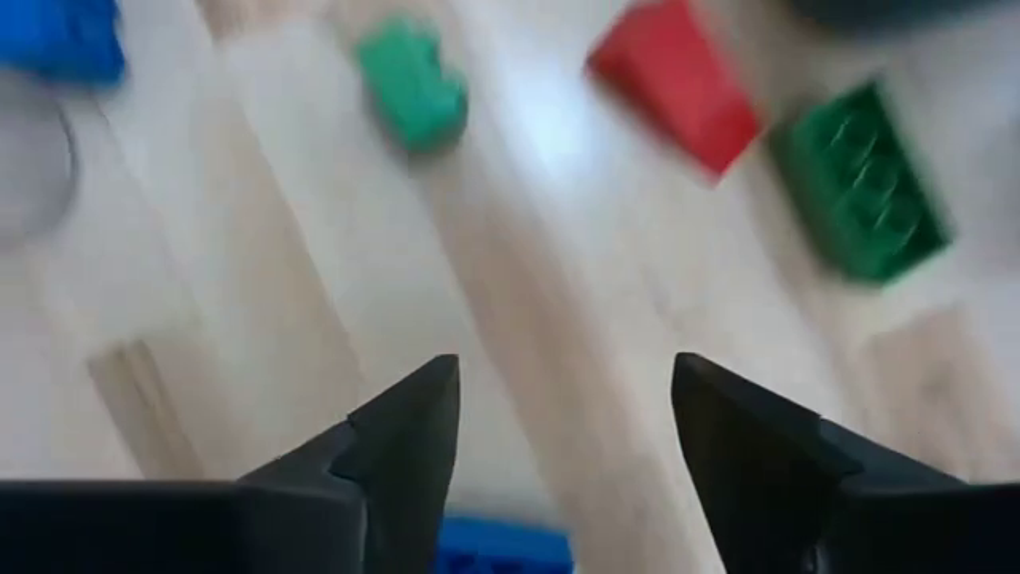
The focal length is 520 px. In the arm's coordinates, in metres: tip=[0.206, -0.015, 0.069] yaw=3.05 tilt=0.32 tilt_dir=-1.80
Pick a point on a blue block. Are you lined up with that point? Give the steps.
Blue block: pixel (496, 547)
Spot straight below the gripper: (536, 332)
Offset right in the picture ≈ -0.014 m
Offset up in the picture ≈ -0.067 m
Picture right, in the arm's axes = (cos(yaw), sin(yaw)) = (cos(3.05), sin(3.05)) = (-0.996, 0.091)
Picture up, in the arm's axes = (-sin(yaw), cos(yaw)) = (-0.091, -0.996)
Move = offset right × picture right + offset up × picture up = -0.014 × (-0.996, 0.091) + (-0.067) × (-0.091, -0.996) = (0.020, 0.065) m
Target = tip + move = (0.206, -0.015) + (0.020, 0.065) = (0.226, 0.050) m
Length of the move = √(0.020² + 0.065²) = 0.068 m
Lined up (within 0.02 m)? 0.068 ≥ 0.02, so no
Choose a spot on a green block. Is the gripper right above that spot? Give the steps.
Green block: pixel (863, 182)
Spot straight below the gripper: (536, 332)
Offset right in the picture ≈ 0.109 m
Offset up in the picture ≈ 0.052 m
Picture right, in the arm's axes = (cos(yaw), sin(yaw)) = (cos(3.05), sin(3.05)) = (-0.996, 0.091)
Picture up, in the arm's axes = (-sin(yaw), cos(yaw)) = (-0.091, -0.996)
Move = offset right × picture right + offset up × picture up = 0.109 × (-0.996, 0.091) + 0.052 × (-0.091, -0.996) = (-0.113, -0.042) m
Target = tip + move = (0.206, -0.015) + (-0.113, -0.042) = (0.093, -0.057) m
Length of the move = √((-0.113)² + (-0.042)²) = 0.121 m
Lined up (within 0.02 m)? 0.121 ≥ 0.02, so no
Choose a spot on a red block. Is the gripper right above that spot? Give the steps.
Red block: pixel (678, 80)
Spot straight below the gripper: (536, 332)
Offset right in the picture ≈ 0.044 m
Offset up in the picture ≈ 0.083 m
Picture right, in the arm's axes = (cos(yaw), sin(yaw)) = (cos(3.05), sin(3.05)) = (-0.996, 0.091)
Picture up, in the arm's axes = (-sin(yaw), cos(yaw)) = (-0.091, -0.996)
Move = offset right × picture right + offset up × picture up = 0.044 × (-0.996, 0.091) + 0.083 × (-0.091, -0.996) = (-0.051, -0.079) m
Target = tip + move = (0.206, -0.015) + (-0.051, -0.079) = (0.155, -0.094) m
Length of the move = √((-0.051)² + (-0.079)²) = 0.094 m
Lined up (within 0.02 m)? 0.094 ≥ 0.02, so no
